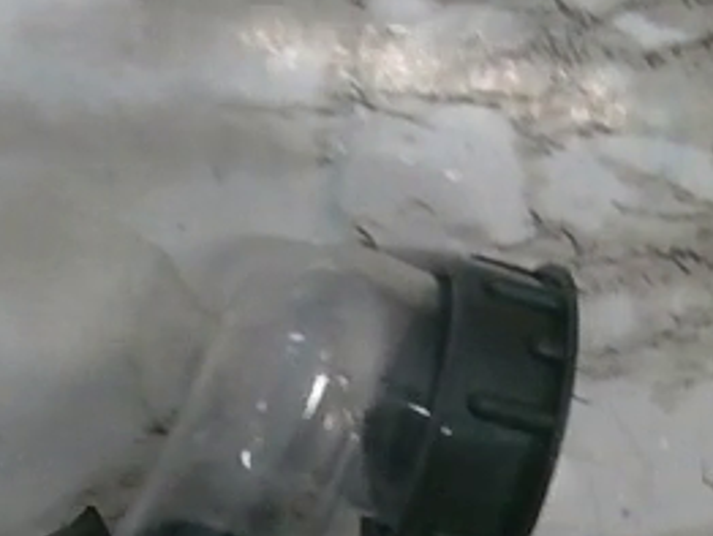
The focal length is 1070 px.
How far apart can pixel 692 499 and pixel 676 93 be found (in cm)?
10.0

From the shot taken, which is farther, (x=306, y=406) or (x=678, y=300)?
(x=678, y=300)

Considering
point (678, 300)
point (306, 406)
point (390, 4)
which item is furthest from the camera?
point (678, 300)

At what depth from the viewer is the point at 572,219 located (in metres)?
0.238

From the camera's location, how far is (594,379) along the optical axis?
246mm

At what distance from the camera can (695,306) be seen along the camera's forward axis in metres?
0.252

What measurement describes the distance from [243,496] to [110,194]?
0.223ft

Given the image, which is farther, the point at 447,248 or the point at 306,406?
the point at 447,248

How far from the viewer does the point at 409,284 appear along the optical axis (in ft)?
0.622

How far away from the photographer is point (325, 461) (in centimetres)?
17.6

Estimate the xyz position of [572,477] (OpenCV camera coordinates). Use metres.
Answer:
(0.052, 0.050, 0.249)

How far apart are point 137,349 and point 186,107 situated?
0.156 feet

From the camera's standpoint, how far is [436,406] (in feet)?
0.566

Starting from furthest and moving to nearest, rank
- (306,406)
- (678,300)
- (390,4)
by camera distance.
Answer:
1. (678,300)
2. (390,4)
3. (306,406)

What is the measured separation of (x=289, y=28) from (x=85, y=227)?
0.054 metres

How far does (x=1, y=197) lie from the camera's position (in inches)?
8.02

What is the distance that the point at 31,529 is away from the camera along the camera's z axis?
0.700 feet

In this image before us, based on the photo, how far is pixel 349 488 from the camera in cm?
17.9

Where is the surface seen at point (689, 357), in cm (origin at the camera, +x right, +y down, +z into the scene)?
(8.1, 2.2, 25.3)

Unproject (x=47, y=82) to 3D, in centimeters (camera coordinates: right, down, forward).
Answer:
(-5.5, -3.2, 20.3)

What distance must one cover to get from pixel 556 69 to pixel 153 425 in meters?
0.112

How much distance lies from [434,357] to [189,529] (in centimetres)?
4.9
